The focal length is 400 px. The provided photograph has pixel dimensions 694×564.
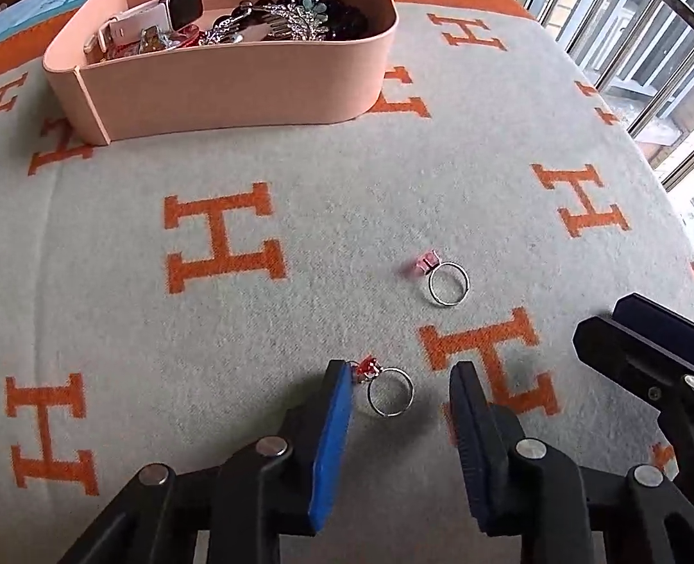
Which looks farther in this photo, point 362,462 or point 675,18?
point 675,18

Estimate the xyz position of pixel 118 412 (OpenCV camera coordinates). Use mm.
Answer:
(-82, 46, 118)

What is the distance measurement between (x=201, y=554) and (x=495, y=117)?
0.780 ft

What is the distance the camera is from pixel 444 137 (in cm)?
17.9

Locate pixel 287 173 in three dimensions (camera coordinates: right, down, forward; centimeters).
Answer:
(-2.6, -4.6, 16.2)

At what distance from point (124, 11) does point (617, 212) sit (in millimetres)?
338

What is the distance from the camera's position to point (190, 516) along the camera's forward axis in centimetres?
6.6

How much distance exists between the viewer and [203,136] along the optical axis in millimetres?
168

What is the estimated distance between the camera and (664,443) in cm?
12.4

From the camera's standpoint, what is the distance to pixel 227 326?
0.440ft

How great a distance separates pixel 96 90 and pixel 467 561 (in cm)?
23.6

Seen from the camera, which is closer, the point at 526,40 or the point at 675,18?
the point at 526,40

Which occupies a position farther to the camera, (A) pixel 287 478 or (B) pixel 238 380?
(B) pixel 238 380

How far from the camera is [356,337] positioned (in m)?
0.14

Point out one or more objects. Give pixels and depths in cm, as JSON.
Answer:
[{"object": "red stone", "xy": [388, 389], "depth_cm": 13.0}, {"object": "pink oval tray", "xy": [244, 84], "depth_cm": 14.8}]

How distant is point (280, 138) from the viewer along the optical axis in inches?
6.69

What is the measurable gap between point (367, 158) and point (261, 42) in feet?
0.23

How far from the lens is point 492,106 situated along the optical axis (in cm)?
19.4
